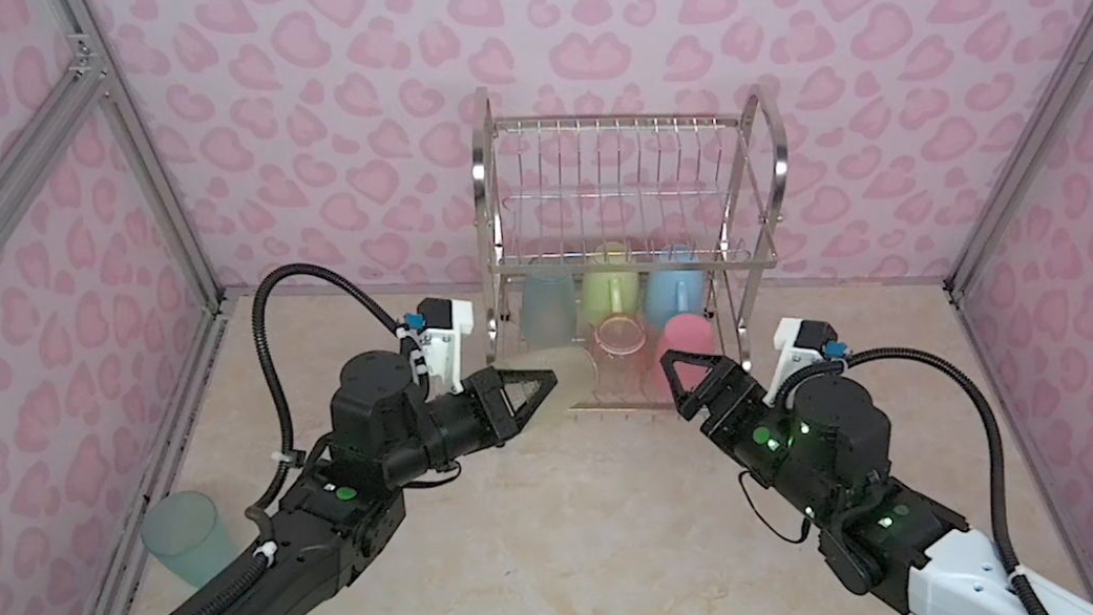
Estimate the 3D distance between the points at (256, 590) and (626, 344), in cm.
56.6
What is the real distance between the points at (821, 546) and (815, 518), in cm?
2.4
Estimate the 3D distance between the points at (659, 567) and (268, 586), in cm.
53.7
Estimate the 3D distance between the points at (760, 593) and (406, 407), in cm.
52.5
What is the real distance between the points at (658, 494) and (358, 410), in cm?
52.5
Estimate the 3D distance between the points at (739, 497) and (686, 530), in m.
0.28
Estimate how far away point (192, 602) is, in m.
0.50
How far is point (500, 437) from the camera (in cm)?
67.7
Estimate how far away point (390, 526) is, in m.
0.63
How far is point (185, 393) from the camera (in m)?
1.16
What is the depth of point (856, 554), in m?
0.59
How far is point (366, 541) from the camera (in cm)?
60.9
